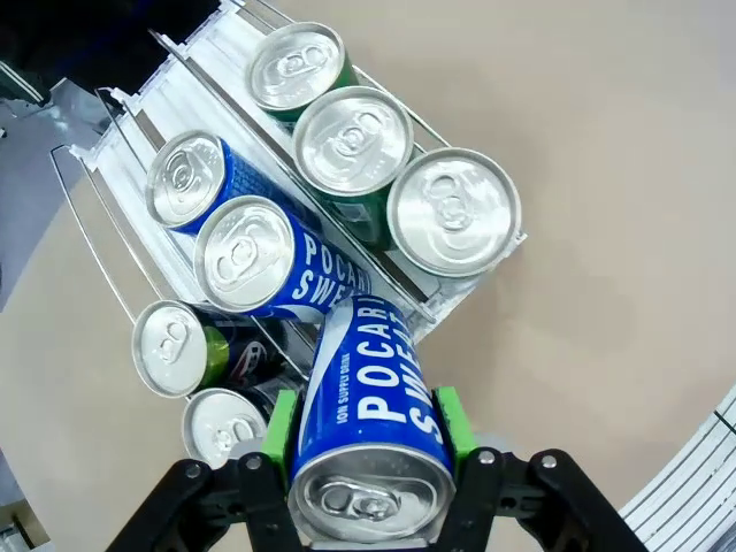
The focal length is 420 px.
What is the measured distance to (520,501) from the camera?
103 mm

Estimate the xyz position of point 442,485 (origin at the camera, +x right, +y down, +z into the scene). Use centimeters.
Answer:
(2.1, 6.0, 10.7)

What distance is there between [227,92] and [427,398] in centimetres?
33.1

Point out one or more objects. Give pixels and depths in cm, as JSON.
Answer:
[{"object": "blue can", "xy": [362, 381], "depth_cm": 13.4}]

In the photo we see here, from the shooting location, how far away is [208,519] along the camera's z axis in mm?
102

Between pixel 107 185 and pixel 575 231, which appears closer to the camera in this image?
pixel 575 231

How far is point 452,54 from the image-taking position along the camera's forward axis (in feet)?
1.014

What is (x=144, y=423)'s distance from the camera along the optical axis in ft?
1.121

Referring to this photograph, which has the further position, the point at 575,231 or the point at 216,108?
the point at 216,108

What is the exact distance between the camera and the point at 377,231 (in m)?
0.225

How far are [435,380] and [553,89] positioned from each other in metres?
0.251

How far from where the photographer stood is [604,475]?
0.863 feet

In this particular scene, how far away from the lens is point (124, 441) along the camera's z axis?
34.6 cm

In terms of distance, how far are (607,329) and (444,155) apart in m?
0.204

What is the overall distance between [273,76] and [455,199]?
107 mm

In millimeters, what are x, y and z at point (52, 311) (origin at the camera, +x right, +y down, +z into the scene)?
(-367, 38, 378)

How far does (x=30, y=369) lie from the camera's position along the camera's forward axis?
15.09 inches
